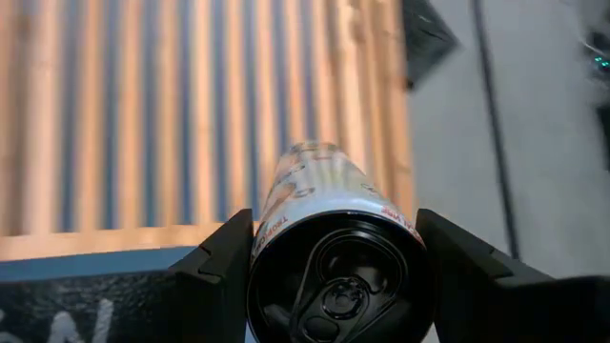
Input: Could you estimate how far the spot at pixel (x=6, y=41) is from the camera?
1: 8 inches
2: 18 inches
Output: 1
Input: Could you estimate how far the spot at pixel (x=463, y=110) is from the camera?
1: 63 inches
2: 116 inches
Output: 1
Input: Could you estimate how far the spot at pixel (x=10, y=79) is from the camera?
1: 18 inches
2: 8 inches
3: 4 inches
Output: 2
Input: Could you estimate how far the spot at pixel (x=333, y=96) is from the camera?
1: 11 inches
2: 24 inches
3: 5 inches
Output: 1
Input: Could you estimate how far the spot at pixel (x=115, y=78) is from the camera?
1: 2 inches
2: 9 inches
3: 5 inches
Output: 2
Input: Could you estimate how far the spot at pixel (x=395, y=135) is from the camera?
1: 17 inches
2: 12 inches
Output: 2
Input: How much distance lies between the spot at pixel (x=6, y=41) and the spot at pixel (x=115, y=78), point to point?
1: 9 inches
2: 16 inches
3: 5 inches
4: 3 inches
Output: 4
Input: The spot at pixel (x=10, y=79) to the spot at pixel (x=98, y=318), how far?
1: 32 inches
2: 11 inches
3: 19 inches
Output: 2
